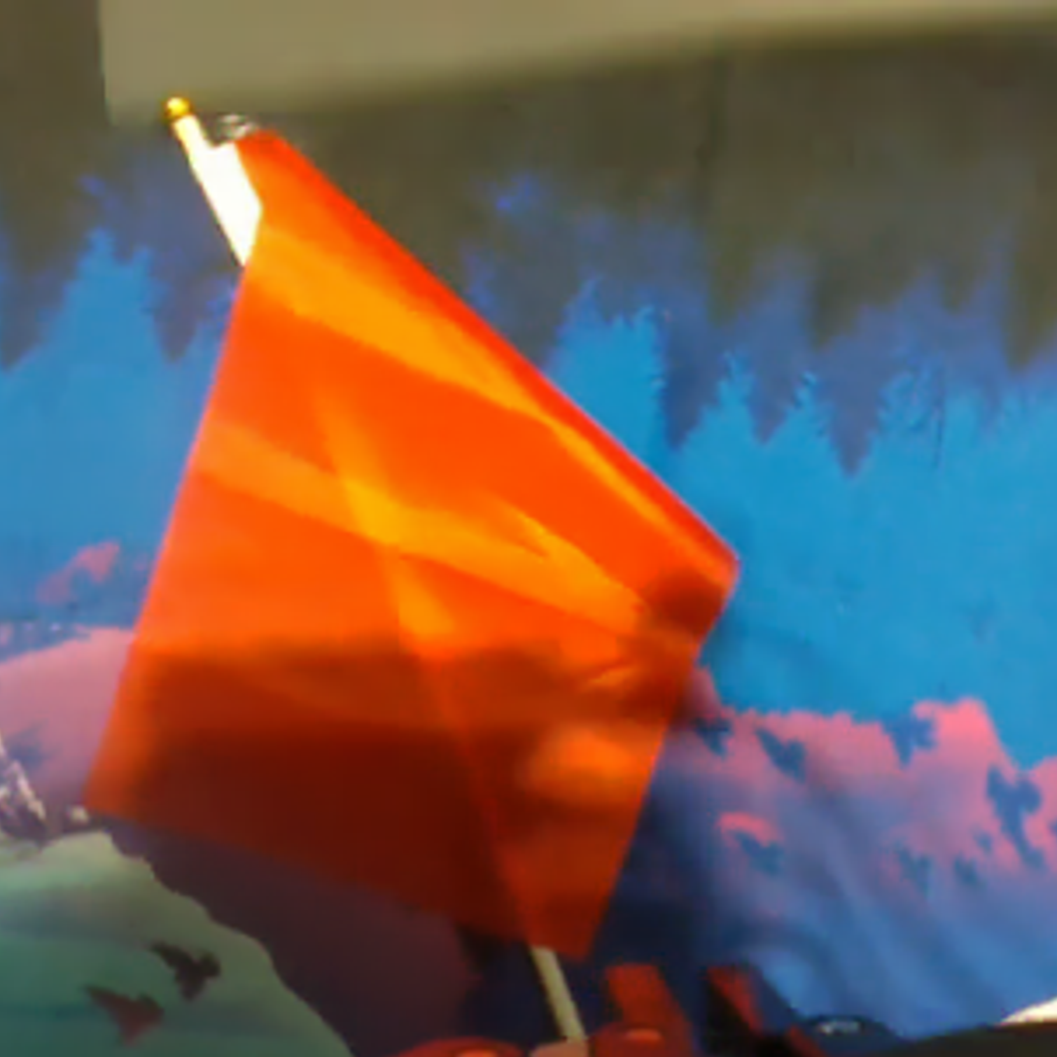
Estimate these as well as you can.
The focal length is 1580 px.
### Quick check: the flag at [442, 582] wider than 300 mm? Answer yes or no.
No

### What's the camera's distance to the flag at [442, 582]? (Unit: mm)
~409 mm

